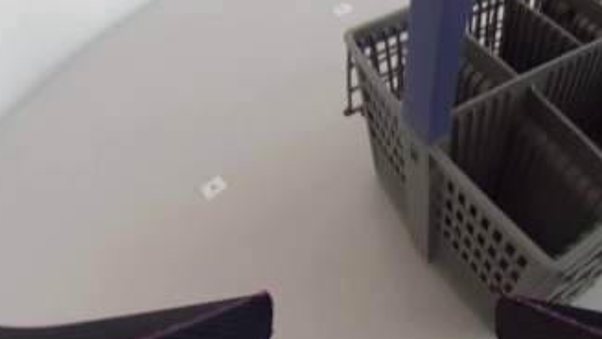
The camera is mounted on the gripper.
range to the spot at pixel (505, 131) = 7.5 in
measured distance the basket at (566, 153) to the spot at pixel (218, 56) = 13.8 in
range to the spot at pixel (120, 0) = 21.0 in
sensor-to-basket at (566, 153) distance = 6.6 in
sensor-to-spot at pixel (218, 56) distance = 16.6 in
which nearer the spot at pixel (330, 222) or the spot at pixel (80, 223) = the spot at pixel (330, 222)
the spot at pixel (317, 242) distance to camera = 10.7 in
